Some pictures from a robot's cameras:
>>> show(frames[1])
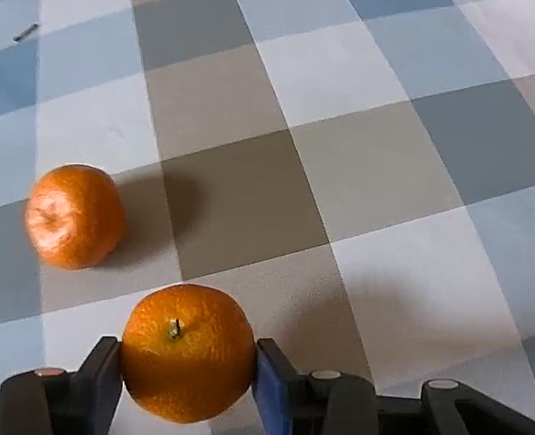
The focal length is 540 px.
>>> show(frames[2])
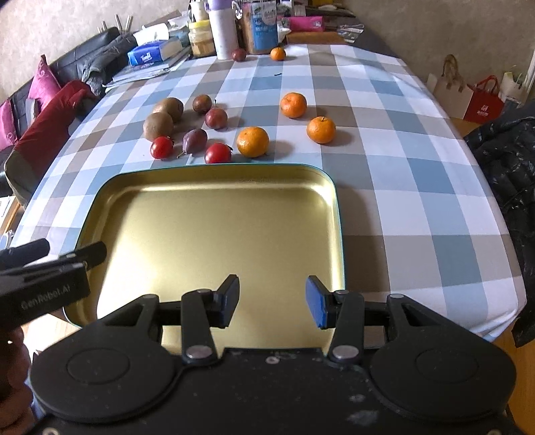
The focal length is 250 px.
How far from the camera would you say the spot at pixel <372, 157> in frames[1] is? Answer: 9.7 in.
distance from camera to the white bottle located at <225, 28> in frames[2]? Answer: 19.4 in.
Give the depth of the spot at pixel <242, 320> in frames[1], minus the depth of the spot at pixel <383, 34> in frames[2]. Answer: -44.1 in.
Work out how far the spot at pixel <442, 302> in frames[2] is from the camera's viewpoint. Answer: 8.2 in.
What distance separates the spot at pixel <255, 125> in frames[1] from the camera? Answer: 10.2 in.
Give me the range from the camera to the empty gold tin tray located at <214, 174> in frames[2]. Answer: 11.6 in.
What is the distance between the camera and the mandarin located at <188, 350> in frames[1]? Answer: 4.9 in.
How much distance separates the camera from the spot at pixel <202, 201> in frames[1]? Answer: 9.5 in.
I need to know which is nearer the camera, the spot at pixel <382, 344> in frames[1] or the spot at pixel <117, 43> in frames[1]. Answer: The spot at pixel <382, 344> in frames[1].
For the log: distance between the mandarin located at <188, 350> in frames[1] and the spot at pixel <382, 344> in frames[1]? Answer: 4.1 in.
